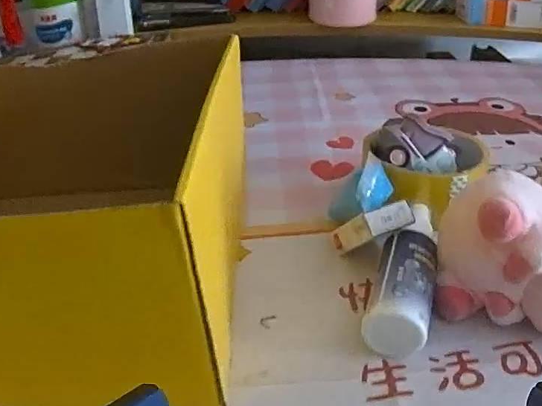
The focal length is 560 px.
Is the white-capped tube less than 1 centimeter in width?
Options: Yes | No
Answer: No
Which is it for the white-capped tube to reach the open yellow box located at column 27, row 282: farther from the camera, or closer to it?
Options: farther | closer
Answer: closer
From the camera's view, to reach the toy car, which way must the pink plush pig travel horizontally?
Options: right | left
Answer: left
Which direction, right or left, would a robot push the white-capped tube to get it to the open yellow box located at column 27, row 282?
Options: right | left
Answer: left
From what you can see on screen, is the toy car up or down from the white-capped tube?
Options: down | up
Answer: up
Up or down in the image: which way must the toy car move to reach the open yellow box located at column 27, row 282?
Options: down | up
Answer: down
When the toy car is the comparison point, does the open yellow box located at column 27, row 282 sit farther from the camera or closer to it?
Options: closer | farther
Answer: closer
